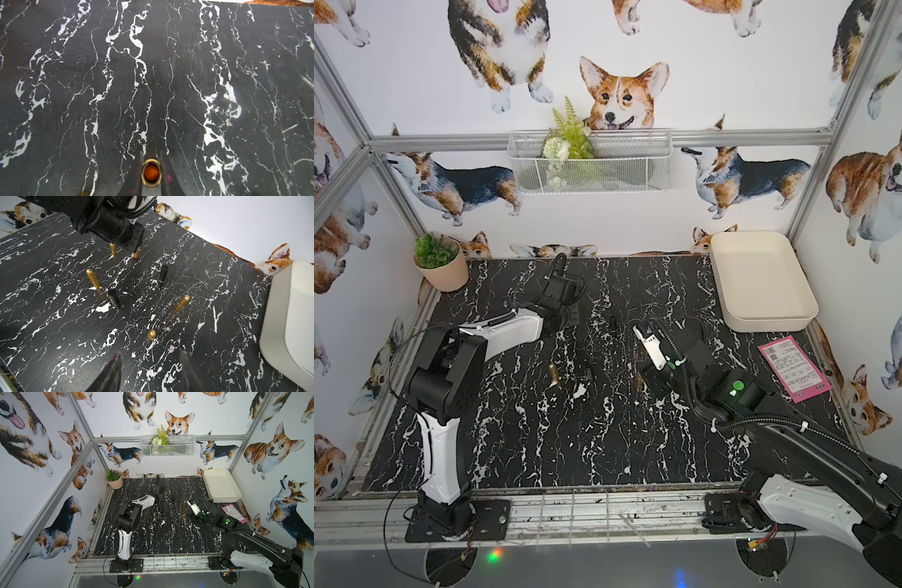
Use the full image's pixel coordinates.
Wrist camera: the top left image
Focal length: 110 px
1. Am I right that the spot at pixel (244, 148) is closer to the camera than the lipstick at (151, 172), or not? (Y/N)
N
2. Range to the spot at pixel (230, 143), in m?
~0.143 m
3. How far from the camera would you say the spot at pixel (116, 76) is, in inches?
~6.5 in
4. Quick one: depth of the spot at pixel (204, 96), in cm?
~16.0 cm
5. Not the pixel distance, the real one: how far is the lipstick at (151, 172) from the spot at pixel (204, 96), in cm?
~12.2 cm
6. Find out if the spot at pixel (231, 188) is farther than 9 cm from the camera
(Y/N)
Y
